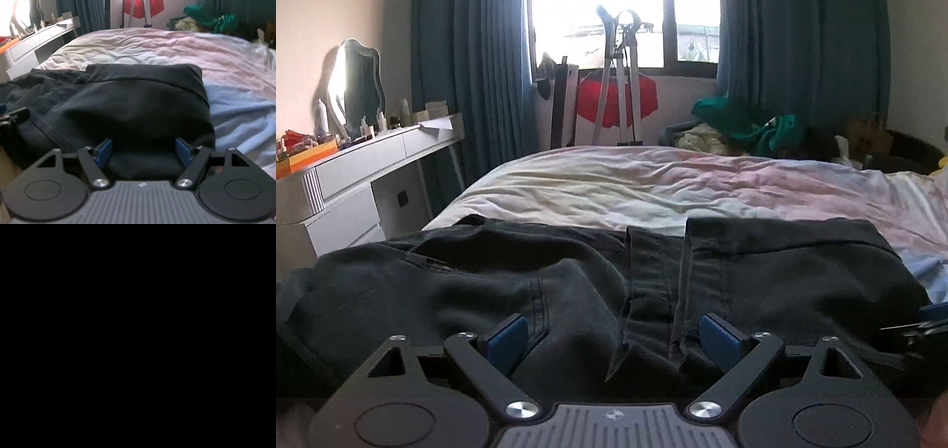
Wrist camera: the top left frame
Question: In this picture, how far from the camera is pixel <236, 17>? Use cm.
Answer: 89.2 cm.

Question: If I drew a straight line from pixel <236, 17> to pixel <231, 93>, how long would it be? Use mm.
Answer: 1277 mm.

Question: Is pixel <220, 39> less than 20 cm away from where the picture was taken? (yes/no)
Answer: No.

